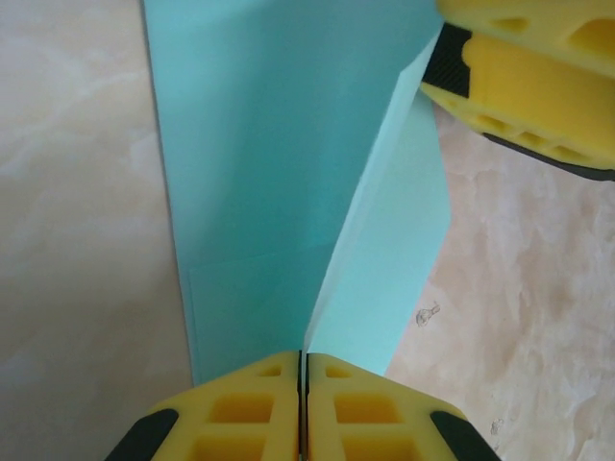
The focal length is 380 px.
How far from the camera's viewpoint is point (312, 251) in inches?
4.35

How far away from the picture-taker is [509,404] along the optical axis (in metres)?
0.171

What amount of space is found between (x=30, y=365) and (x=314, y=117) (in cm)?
9.0

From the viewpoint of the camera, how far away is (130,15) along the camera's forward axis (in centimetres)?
8.3

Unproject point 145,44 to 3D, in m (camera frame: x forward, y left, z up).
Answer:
(0.084, 0.035, 0.043)

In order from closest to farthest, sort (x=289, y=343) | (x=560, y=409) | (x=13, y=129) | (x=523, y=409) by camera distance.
(x=13, y=129)
(x=289, y=343)
(x=523, y=409)
(x=560, y=409)

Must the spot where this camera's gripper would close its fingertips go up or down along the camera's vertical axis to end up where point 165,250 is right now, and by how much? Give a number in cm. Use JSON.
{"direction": "up", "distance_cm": 3.1}

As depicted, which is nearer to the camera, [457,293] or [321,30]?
[321,30]

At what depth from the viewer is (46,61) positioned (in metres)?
0.074

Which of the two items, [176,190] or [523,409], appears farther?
[523,409]

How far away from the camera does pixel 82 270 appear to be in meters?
0.076

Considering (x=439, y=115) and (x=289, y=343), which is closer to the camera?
(x=289, y=343)

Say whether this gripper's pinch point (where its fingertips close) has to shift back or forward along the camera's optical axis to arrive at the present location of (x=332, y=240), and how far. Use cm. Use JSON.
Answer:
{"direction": "forward", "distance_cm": 2.2}

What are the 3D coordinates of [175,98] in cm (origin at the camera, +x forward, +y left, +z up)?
(8.7, 2.9, 3.1)

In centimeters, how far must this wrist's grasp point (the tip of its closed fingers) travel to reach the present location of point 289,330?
1.3

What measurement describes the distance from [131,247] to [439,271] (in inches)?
4.33

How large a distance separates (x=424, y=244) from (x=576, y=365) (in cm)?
15.4

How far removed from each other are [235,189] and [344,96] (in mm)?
50

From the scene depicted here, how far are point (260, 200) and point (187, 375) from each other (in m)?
0.046

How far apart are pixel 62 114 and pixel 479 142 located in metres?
0.155

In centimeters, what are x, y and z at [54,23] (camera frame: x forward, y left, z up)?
(7.5, 4.9, 4.2)

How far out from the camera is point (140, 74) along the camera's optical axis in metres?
0.084

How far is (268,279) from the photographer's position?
0.100m

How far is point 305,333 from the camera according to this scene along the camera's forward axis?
105mm

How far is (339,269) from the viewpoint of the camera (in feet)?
0.390

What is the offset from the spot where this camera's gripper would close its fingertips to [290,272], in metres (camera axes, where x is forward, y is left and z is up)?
(0.011, 0.004, 0.024)

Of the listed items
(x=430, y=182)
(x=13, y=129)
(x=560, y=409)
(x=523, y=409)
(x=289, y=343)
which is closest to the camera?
(x=13, y=129)
